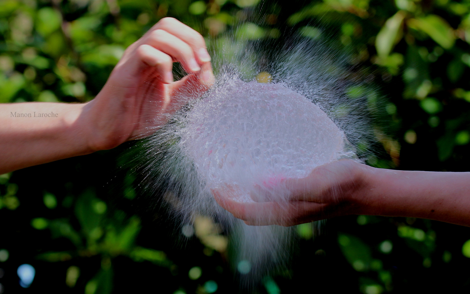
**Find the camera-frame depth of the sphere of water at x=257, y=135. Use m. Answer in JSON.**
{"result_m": 0.430}

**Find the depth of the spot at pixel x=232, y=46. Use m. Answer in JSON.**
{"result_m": 0.541}

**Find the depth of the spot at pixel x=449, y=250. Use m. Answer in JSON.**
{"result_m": 0.586}

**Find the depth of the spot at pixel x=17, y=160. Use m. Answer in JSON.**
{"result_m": 0.449}

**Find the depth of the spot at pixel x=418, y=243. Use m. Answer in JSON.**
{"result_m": 0.565}

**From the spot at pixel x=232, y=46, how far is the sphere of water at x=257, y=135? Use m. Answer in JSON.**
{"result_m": 0.165}

